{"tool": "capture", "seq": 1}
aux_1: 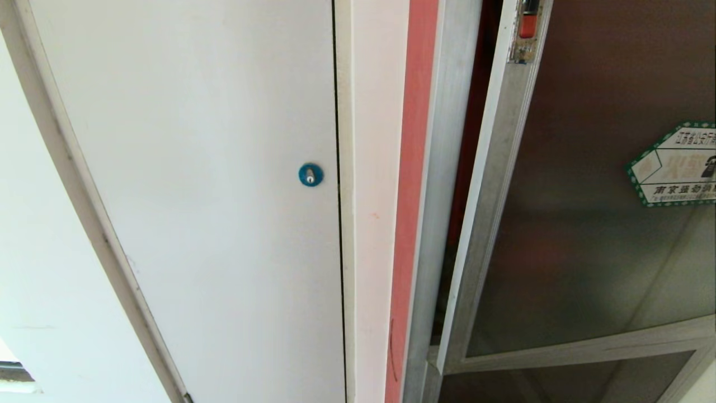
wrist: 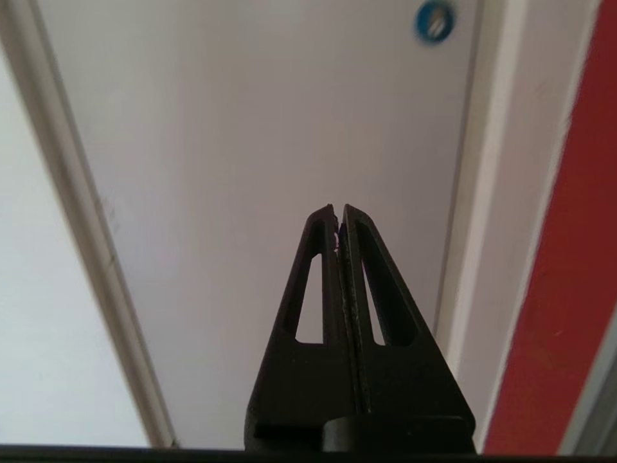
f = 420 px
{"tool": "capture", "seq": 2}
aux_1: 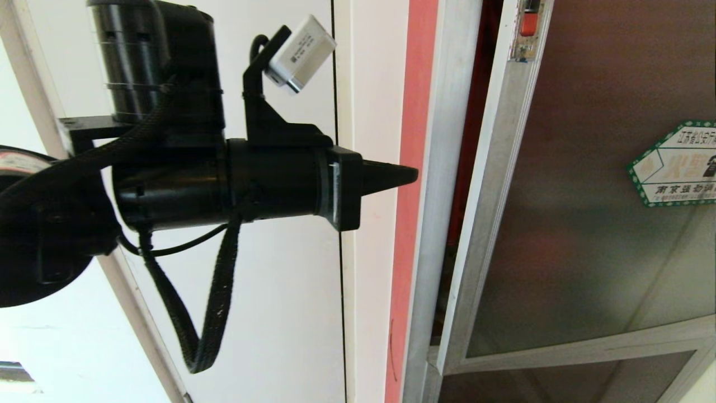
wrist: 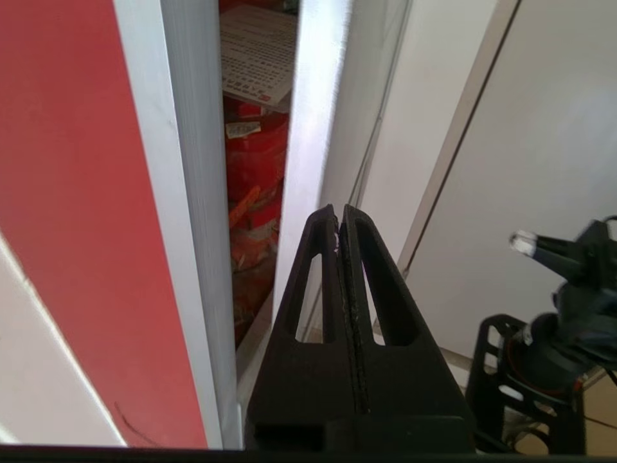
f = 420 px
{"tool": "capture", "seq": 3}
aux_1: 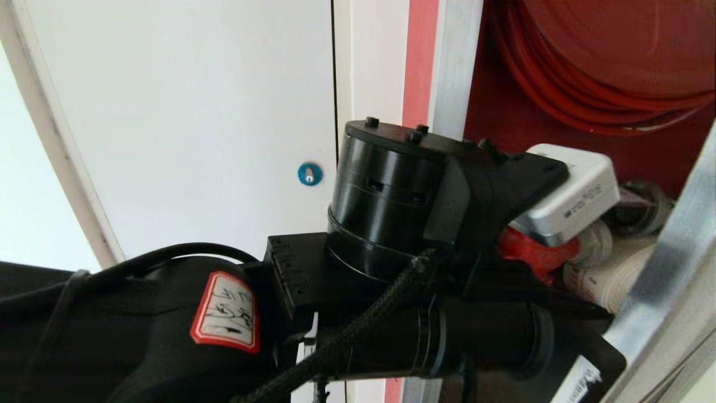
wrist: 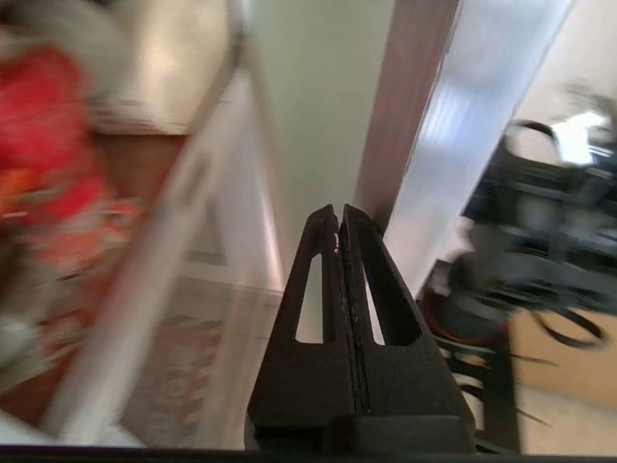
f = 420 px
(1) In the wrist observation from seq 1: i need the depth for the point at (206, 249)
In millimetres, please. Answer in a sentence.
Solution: The range from the camera to the point at (206, 249) is 618 mm.
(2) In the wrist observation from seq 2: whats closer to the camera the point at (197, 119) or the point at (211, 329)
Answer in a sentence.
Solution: Between the point at (211, 329) and the point at (197, 119), the nearer to the camera turns out to be the point at (197, 119).
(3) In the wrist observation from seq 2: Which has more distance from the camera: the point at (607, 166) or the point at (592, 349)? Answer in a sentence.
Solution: From the camera's viewpoint, the farther of the point at (592, 349) and the point at (607, 166) is the point at (607, 166).
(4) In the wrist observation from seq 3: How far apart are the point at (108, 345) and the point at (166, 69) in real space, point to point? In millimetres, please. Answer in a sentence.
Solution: In the real scene, the point at (108, 345) and the point at (166, 69) are separated by 313 mm, point to point.
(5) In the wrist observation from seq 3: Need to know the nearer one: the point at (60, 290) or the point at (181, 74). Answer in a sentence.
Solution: Of the two, the point at (60, 290) and the point at (181, 74), the one nearest the camera is the point at (60, 290).
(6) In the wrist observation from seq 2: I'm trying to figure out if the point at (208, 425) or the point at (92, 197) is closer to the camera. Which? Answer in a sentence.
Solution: Measured from the camera, the closer of the point at (208, 425) and the point at (92, 197) is the point at (92, 197).
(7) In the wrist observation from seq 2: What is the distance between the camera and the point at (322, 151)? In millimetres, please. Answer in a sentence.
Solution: Seen from the camera, the point at (322, 151) lies at a depth of 223 mm.
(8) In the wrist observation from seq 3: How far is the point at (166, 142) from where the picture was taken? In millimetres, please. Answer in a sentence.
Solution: By my estimate, the point at (166, 142) is 525 mm from the camera.
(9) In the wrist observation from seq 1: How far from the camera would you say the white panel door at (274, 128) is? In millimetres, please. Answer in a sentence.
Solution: The white panel door at (274, 128) appears at a camera distance of 546 mm.
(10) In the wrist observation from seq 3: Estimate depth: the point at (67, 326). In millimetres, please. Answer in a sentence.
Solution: The point at (67, 326) lies at roughly 391 mm from the camera.
